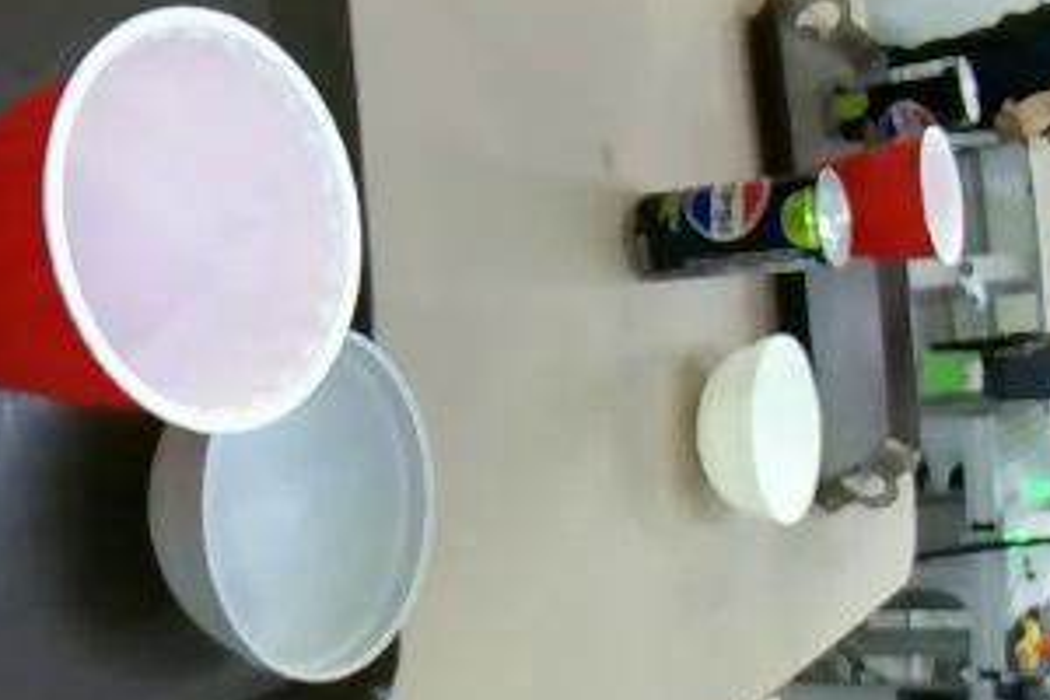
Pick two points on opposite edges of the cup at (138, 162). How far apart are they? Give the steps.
True span ≈ 9.5 cm
Opposite edges: (86, 405), (172, 8)
Span in pixels = √((172 - 86)² + (405 - 8)²) = 406 px
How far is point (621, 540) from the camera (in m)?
0.69
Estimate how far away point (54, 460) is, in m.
0.40
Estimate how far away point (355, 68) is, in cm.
48.1
